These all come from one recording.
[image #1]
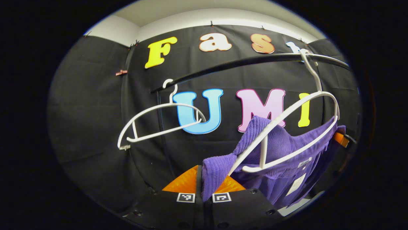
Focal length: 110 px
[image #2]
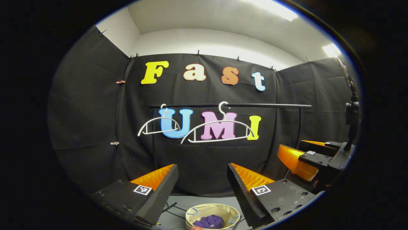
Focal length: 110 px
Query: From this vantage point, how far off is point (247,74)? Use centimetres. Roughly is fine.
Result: Around 94cm
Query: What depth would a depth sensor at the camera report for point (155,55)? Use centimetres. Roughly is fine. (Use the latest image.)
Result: Around 95cm
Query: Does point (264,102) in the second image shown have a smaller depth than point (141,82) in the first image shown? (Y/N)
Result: N
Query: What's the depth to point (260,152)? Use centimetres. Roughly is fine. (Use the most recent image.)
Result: Around 93cm
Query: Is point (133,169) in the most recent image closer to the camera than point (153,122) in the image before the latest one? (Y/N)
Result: N
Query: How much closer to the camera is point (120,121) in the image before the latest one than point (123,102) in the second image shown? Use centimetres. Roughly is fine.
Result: 19cm
